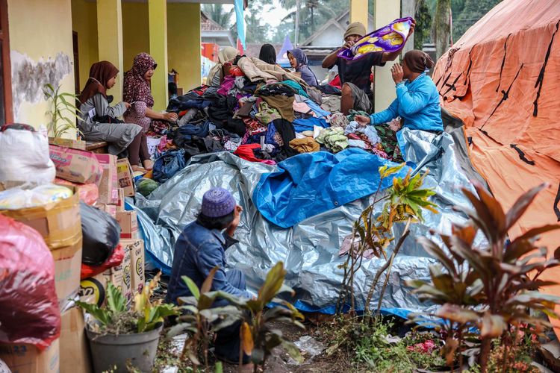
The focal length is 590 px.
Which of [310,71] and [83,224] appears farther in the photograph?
[310,71]

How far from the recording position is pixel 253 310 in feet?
8.40

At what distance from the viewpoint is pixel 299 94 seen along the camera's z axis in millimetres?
7543

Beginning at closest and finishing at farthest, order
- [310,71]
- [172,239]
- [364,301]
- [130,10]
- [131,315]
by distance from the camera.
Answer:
[131,315] < [364,301] < [172,239] < [310,71] < [130,10]

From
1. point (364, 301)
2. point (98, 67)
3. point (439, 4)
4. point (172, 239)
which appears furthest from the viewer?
point (439, 4)

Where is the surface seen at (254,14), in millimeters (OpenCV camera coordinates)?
(-2696, -18550, 63531)

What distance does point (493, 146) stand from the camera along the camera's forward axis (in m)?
6.01

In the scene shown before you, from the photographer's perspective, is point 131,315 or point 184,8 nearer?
point 131,315

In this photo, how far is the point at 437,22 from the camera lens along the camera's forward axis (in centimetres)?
1631

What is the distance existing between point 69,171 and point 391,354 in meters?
2.47

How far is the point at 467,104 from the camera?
826 cm

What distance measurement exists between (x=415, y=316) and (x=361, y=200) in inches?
103

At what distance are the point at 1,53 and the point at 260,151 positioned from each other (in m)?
2.93

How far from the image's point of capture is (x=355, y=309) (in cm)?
445

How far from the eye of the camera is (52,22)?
512 cm

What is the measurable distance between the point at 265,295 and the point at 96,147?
409 cm

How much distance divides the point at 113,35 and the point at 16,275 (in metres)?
5.63

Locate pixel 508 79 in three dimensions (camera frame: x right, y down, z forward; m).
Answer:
(2.71, -1.27, 7.01)

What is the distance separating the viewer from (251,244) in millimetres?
5273

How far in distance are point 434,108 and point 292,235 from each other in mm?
2358

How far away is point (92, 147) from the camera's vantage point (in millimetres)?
5914

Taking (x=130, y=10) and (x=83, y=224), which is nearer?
(x=83, y=224)

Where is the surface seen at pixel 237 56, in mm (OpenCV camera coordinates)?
(-592, -1829, 8273)
